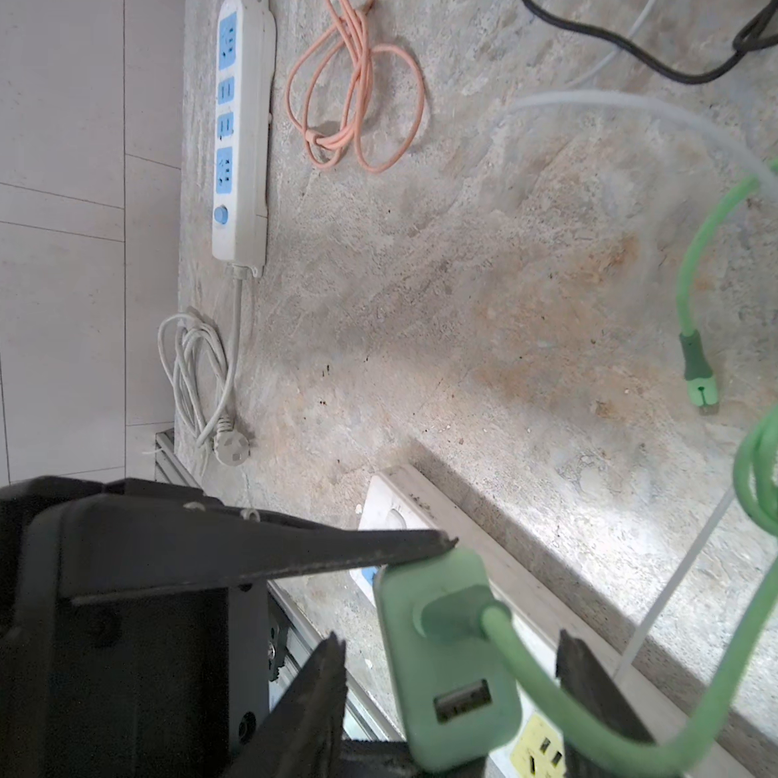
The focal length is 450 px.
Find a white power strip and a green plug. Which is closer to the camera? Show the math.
White power strip: at (404, 502), depth ≈ 25.0 cm
Green plug: at (701, 381), depth ≈ 17.1 cm
Compare the depths: 17.1 < 25.0
Closer: green plug
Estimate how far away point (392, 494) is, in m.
0.26
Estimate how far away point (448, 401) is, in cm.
26.4
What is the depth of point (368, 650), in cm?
33.8
